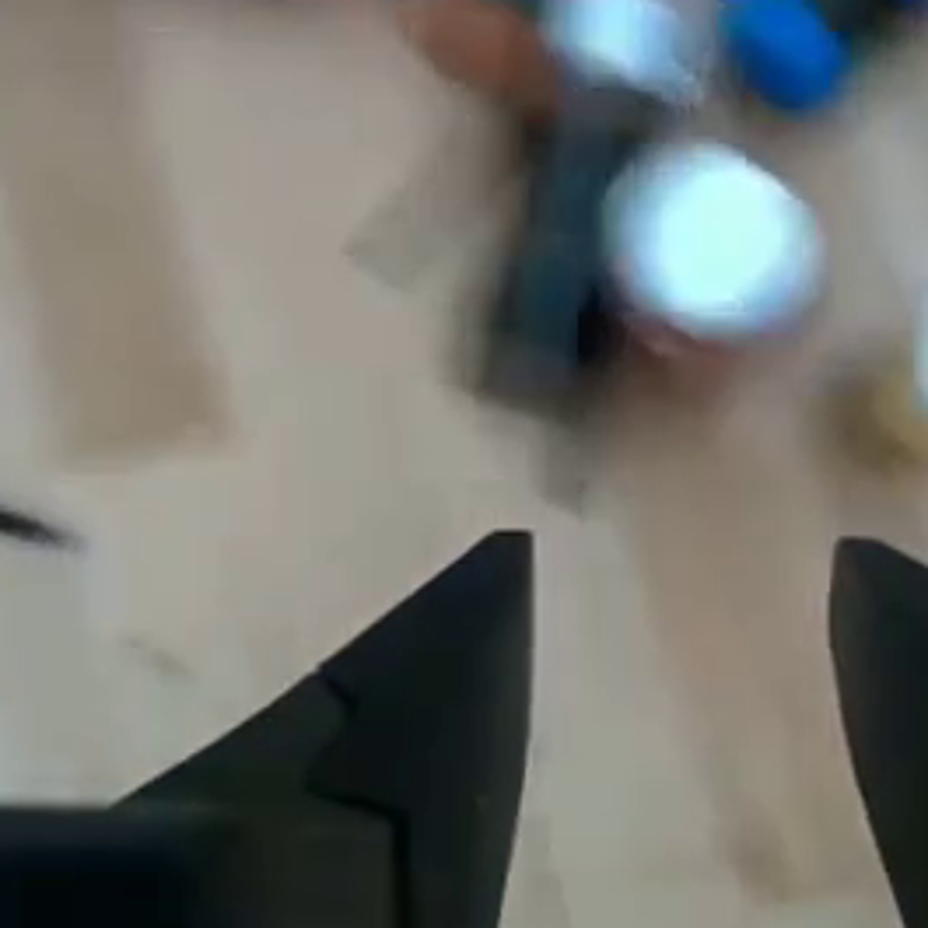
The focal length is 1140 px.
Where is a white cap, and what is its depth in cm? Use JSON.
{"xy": [712, 236], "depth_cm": 17.9}
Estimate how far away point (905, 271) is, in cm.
27.5
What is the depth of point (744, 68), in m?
0.261
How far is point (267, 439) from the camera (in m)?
0.284
